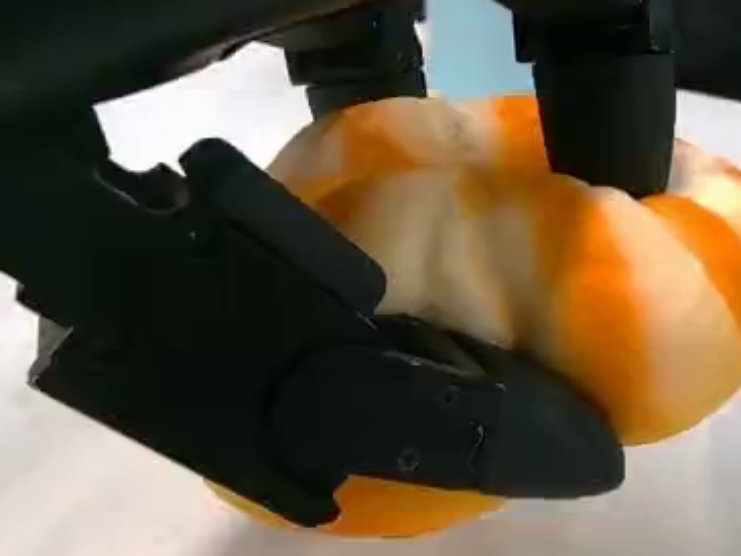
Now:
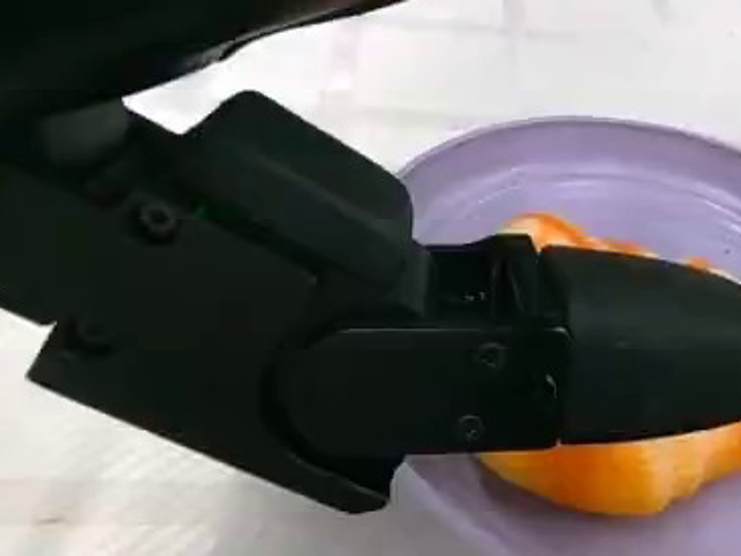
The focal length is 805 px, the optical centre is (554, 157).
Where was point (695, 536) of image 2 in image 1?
out of view
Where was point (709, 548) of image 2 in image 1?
out of view
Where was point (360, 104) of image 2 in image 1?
out of view
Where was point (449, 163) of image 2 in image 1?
out of view
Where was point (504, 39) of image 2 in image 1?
out of view
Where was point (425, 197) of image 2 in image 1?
out of view
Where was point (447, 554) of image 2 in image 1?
out of view
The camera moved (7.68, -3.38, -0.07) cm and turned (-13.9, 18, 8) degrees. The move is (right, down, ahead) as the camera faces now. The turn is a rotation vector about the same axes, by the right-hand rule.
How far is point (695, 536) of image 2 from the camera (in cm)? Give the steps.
Same point in image 1: out of view, so can't triangulate
Depth by eye ≈ 21.3 cm
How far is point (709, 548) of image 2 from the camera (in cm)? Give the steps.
Same point in image 1: out of view, so can't triangulate
Depth by eye ≈ 21.0 cm
